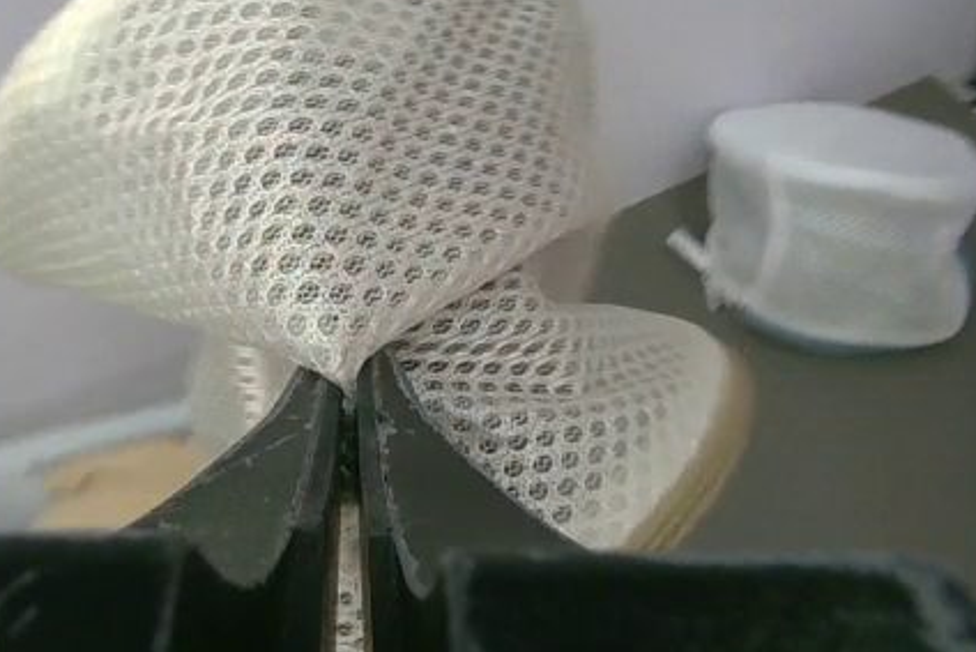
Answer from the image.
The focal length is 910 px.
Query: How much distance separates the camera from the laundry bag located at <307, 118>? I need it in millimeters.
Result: Approximately 138 mm.
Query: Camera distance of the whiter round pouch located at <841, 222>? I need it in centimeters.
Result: That's 53.4 cm.
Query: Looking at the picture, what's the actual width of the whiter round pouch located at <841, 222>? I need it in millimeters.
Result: Maybe 160 mm.
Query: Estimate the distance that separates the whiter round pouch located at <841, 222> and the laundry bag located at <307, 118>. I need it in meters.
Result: Estimated: 0.489 m.
